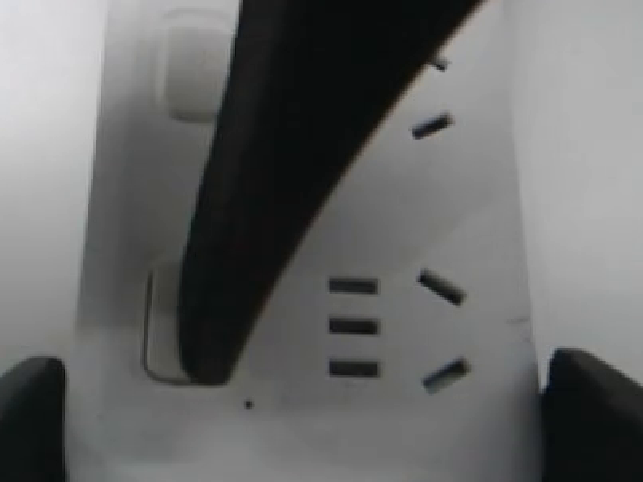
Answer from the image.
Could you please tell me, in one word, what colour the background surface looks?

White

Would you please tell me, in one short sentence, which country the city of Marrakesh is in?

Marrakesh is in Morocco.

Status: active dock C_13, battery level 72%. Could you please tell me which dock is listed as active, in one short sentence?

The active dock is C_13.

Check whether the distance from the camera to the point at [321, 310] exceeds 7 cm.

yes

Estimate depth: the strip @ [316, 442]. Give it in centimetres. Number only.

11.2

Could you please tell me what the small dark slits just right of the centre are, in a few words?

Slots of a plug socket

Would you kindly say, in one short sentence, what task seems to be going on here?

A long dark bar seems to be pressing a switch on a power strip.

